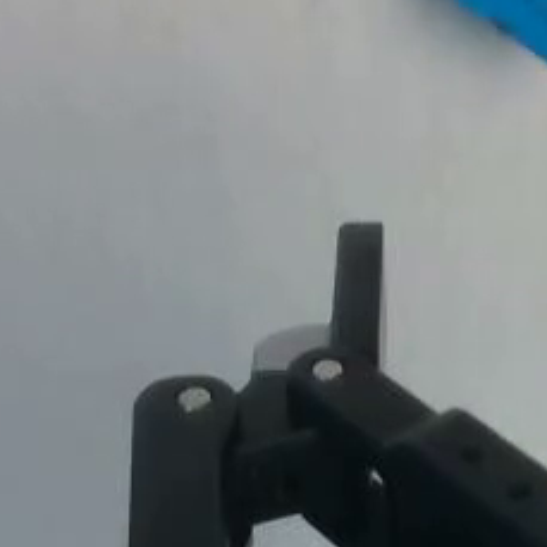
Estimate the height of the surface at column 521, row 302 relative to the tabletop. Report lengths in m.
~0.000 m

